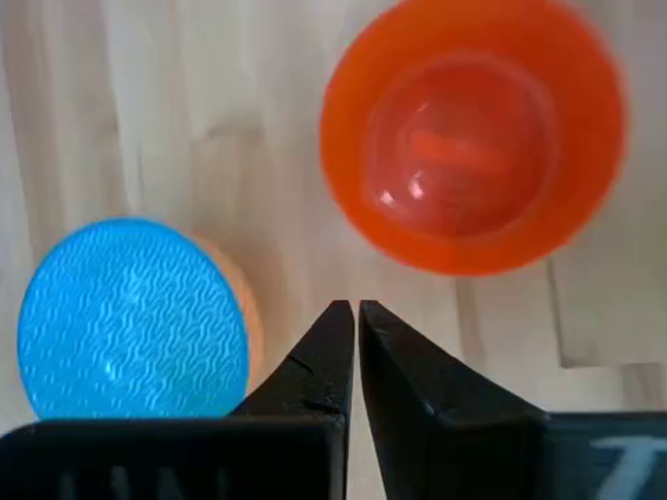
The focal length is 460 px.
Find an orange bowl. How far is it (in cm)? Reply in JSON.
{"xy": [471, 127], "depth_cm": 21.3}
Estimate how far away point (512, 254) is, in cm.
17.7
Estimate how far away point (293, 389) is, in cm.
6.5
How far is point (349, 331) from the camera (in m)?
0.09
